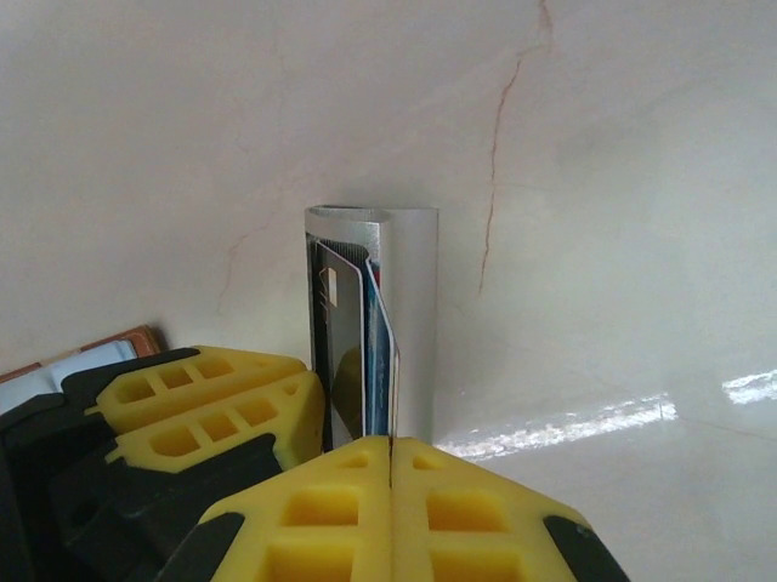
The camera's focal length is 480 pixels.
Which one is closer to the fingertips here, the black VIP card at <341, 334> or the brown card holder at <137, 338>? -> The black VIP card
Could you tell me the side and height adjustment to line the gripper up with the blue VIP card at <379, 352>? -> Left 0.3 cm / up 0.4 cm
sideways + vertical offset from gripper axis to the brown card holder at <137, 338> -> Left 11.9 cm / down 4.7 cm
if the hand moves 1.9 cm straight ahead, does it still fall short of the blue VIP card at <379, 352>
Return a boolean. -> True
